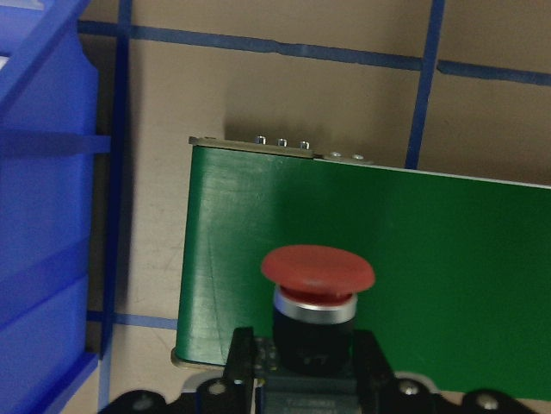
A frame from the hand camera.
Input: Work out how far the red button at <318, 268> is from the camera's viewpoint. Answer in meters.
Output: 0.145 m
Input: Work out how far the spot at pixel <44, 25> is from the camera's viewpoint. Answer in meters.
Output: 0.219 m
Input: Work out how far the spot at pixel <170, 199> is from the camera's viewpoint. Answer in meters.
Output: 0.330 m
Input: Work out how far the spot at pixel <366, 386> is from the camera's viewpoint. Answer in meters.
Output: 0.129 m
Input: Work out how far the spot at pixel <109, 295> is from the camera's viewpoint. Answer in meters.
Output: 0.346 m
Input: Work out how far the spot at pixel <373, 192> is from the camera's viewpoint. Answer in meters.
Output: 0.259 m
